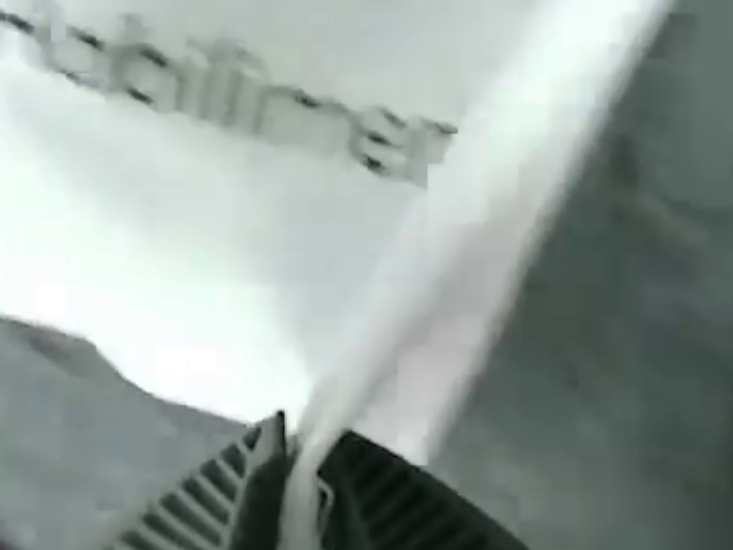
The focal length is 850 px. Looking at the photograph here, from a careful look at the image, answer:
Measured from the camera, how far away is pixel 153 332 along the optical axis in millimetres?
193

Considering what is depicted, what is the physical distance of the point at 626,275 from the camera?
0.176 m

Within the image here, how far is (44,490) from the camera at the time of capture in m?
0.209

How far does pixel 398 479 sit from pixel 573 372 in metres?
0.081

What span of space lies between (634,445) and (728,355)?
27mm

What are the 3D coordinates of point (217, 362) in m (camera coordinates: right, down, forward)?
(-0.034, 0.020, 0.194)

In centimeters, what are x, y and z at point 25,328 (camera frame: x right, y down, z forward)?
(-7.8, 1.2, 19.6)

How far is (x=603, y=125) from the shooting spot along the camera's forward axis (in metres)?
0.169

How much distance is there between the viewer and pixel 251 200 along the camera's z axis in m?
0.180

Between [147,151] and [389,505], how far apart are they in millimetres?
103

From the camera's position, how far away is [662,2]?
6.32 inches

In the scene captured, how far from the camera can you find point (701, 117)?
168 millimetres

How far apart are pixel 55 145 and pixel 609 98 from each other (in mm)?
113

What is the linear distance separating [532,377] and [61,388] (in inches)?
4.25

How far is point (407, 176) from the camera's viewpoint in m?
0.173

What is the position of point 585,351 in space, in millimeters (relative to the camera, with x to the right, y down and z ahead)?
(46, 16, 180)

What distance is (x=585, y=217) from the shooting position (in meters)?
0.175

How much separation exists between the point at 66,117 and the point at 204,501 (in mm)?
104
